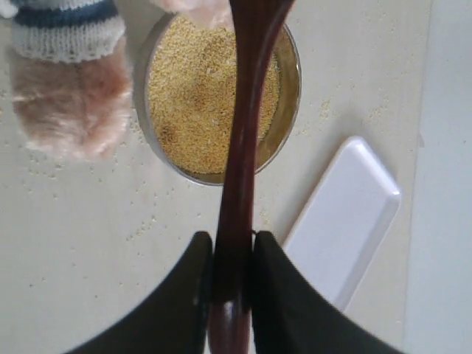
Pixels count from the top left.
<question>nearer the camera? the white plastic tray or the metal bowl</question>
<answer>The metal bowl</answer>
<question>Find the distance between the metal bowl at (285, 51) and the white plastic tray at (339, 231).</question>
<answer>Around 298 millimetres</answer>
